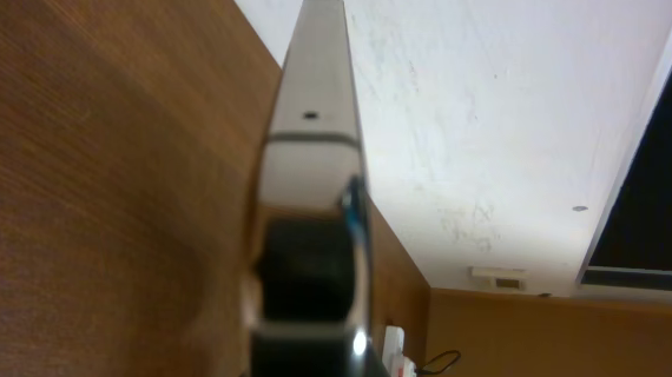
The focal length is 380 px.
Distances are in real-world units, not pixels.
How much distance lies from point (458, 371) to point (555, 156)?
0.75m

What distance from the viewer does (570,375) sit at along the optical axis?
93.3 cm

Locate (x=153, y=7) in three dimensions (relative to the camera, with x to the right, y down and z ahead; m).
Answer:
(-0.139, -0.138, 0.287)

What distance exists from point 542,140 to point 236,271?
0.40 metres

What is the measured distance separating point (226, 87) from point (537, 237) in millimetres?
637

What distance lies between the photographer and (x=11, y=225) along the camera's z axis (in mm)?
201

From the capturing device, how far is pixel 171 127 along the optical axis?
0.30 metres

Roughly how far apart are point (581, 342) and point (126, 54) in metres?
1.14

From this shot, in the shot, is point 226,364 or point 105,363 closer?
point 105,363

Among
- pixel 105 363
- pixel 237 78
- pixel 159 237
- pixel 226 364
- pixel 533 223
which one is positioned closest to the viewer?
pixel 105 363

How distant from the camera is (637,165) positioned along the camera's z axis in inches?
20.65

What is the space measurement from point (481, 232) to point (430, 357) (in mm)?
497

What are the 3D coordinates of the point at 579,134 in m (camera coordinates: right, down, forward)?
(0.288, -0.064, 0.459)

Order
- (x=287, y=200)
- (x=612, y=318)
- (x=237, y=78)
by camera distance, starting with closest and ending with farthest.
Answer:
(x=287, y=200) → (x=237, y=78) → (x=612, y=318)

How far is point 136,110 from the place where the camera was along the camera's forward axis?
27.3 centimetres

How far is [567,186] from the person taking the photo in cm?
56.1

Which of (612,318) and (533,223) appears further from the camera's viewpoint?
(612,318)

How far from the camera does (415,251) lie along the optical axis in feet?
3.03

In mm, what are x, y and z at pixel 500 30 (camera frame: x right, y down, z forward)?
(149, -144, 352)

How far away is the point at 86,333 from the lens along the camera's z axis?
23.5cm

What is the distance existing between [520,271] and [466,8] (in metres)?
0.75

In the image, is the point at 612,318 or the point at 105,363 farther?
the point at 612,318

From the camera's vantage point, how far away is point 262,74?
0.41 metres
